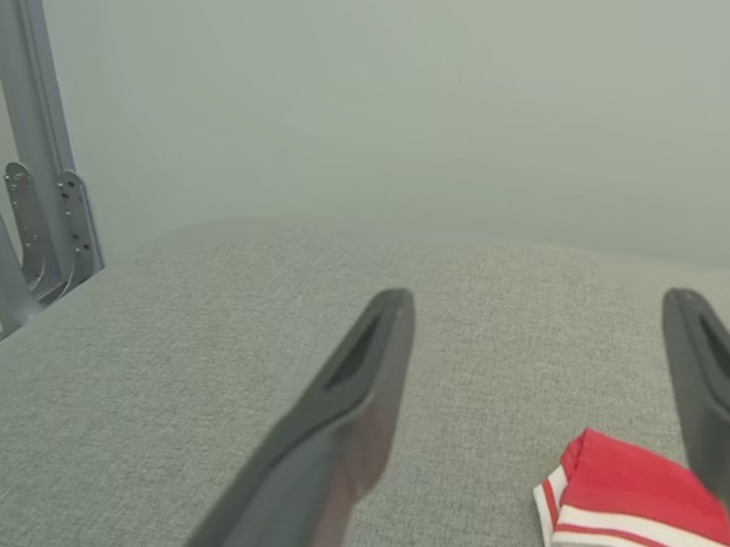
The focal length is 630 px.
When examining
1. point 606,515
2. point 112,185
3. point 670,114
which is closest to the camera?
point 606,515

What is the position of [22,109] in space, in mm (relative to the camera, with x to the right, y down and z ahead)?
(-428, -211, 905)

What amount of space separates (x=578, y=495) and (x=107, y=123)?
0.824m

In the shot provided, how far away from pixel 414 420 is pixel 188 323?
0.528 ft

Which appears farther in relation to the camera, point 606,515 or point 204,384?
point 204,384

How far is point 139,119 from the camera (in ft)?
2.889

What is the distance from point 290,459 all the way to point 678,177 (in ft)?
2.476

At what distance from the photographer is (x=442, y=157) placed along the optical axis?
0.785 metres

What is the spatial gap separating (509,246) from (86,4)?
0.634 meters

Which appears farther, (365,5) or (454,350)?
(365,5)

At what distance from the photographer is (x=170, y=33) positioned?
2.663 ft

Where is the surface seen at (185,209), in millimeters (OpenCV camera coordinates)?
(-236, -88, 928)

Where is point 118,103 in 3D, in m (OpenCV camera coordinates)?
(-0.305, -0.216, 0.878)

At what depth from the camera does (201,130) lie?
2.835ft

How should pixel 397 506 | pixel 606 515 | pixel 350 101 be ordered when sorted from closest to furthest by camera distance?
1. pixel 606 515
2. pixel 397 506
3. pixel 350 101

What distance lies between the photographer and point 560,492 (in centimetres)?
24.3

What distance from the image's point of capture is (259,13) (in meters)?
0.769

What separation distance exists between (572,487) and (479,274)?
8.12 inches

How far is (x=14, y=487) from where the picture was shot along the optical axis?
29.4 cm

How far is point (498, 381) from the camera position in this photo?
0.324 metres

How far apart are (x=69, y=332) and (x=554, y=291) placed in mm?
294

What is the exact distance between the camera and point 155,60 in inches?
32.89

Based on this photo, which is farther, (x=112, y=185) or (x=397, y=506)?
(x=112, y=185)
